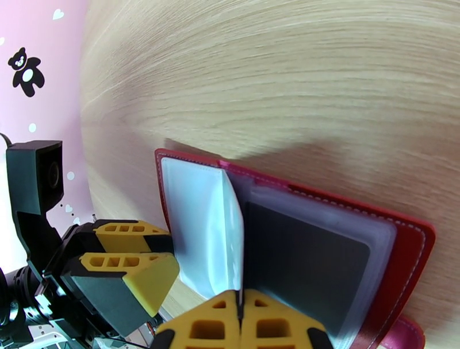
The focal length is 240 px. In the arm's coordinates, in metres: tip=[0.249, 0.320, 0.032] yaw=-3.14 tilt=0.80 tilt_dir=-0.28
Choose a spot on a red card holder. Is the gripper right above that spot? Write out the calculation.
Red card holder: pixel (414, 240)
Where the gripper would land: (277, 276)
Error right in the picture ≈ 0.054 m
Error up in the picture ≈ 0.036 m
Picture right, in the arm's axes = (cos(yaw), sin(yaw)) = (cos(-3.14), sin(-3.14)) = (-1.000, -0.002)
Picture up, in the arm's axes = (-sin(yaw), cos(yaw)) = (0.002, -1.000)
Move = error right × picture right + error up × picture up = 0.054 × (-1.000, -0.002) + 0.036 × (0.002, -1.000) = (-0.054, -0.036) m
Target = tip + move = (0.249, 0.320) + (-0.054, -0.036) = (0.195, 0.284) m
Distance to move = √((-0.054)² + (-0.036)²) = 0.065 m
Lined up (within 0.02 m)? 0.065 ≥ 0.02, so no
